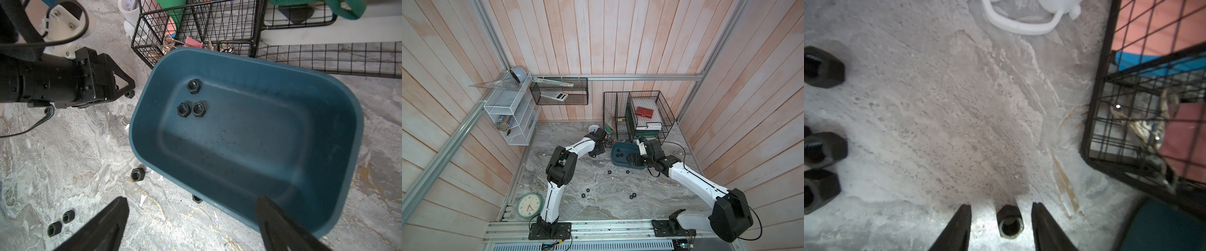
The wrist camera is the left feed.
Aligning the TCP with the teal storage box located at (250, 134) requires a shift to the right.
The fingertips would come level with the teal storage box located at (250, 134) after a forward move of 0.124 m.
